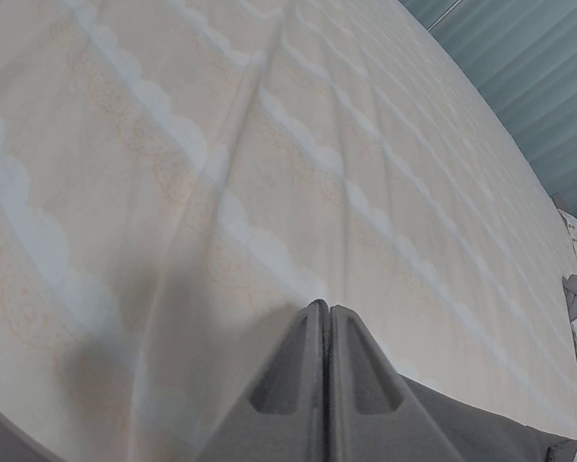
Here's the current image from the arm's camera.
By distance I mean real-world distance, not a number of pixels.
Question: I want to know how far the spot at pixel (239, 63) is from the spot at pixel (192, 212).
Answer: I'd say 0.118m.

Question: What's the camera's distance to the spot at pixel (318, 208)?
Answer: 0.152m, roughly.

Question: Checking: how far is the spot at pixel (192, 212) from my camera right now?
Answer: Depth: 0.113m.

